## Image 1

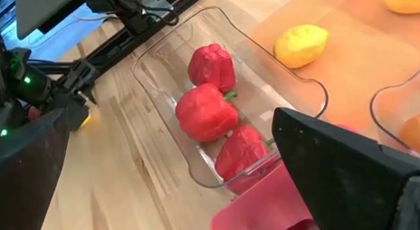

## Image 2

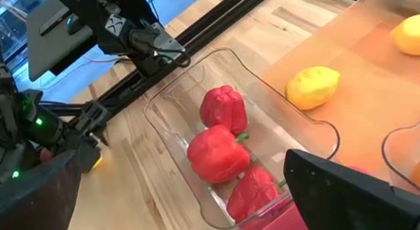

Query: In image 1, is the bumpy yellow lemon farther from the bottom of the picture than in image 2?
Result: yes
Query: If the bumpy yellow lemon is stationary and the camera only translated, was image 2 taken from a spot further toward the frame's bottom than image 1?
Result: no
